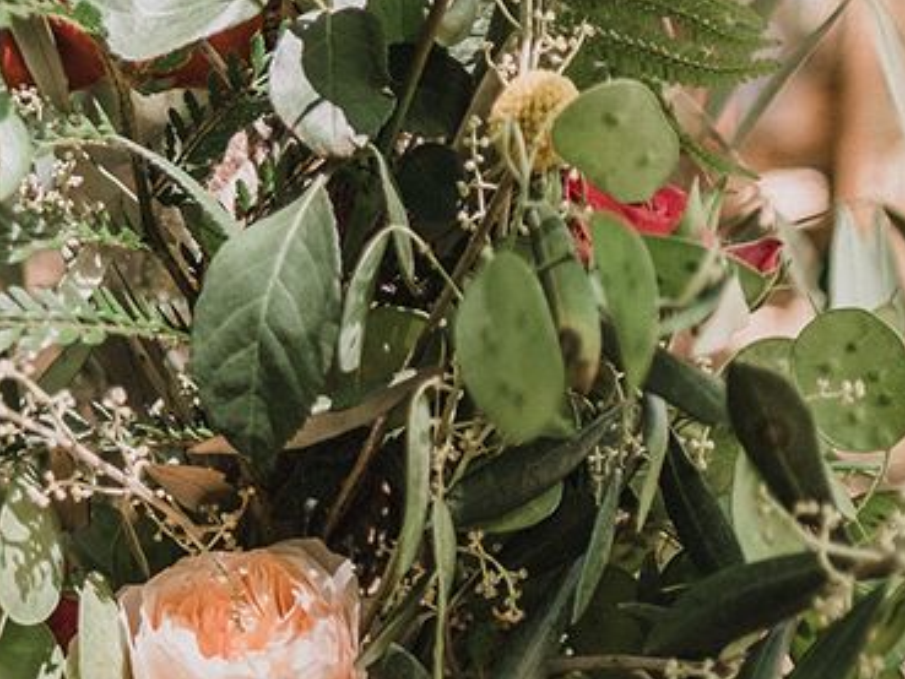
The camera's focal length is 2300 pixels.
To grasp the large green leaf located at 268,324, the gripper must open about 3.8 cm.
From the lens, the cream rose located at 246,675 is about 63.6 cm away.
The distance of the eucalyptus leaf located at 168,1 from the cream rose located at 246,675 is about 18.8 cm.
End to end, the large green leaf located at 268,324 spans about 7.2 cm.
